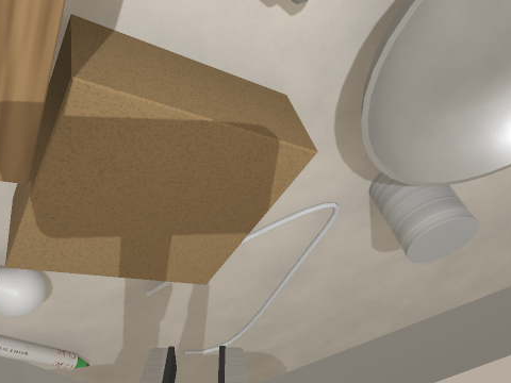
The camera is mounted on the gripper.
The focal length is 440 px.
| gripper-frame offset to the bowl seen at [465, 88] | 5.4 inches to the right / 1.9 inches up / 5.7 inches forward |
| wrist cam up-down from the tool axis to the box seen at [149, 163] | 1.5 inches up |
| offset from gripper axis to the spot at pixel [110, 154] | 1.4 inches to the left / 1.8 inches up |
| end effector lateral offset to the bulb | 4.7 inches to the left |
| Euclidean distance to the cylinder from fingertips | 6.9 inches |
